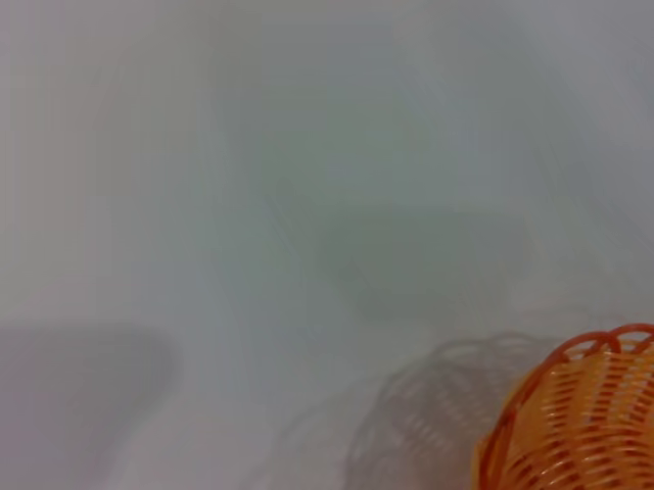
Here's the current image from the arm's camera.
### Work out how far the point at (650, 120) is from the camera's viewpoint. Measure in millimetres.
Estimated at 411 mm.

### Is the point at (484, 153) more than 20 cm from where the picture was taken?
Yep

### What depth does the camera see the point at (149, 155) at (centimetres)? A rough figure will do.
Around 28 cm.

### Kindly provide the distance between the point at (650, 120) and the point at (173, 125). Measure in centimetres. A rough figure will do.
Best guess: 31 cm.

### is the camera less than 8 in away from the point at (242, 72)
Nope

